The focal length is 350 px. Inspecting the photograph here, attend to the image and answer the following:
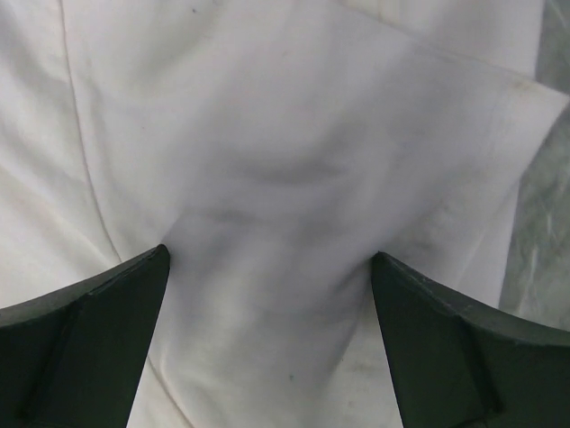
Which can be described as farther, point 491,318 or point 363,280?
point 363,280

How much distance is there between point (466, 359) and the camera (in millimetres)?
72

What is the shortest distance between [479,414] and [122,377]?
98 mm

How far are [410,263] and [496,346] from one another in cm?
9.1

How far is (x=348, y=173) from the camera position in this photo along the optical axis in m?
0.145

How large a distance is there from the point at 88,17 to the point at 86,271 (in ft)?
0.344

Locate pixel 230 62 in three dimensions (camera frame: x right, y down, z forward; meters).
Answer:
(-0.021, -0.059, 0.138)

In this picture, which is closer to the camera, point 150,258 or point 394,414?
point 150,258

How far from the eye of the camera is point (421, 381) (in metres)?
0.095

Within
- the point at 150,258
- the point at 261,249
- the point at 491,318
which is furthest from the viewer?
the point at 261,249

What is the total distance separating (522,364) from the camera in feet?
0.181

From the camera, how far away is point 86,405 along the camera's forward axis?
0.089 meters

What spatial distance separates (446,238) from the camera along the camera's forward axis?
0.150 m

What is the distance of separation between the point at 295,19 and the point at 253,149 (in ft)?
0.171

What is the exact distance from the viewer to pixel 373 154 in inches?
5.64

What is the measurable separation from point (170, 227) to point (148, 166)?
0.027 m

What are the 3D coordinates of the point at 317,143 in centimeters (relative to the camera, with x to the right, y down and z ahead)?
(1.3, -2.8, 14.3)

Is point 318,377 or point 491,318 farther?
point 318,377

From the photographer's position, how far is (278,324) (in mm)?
158

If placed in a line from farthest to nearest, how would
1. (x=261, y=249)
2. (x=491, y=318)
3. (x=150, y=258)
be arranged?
(x=261, y=249)
(x=150, y=258)
(x=491, y=318)

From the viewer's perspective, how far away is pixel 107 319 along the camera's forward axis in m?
0.098

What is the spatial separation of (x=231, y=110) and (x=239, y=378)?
0.121 meters

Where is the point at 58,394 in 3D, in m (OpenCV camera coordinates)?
(-0.051, 0.041, 0.078)
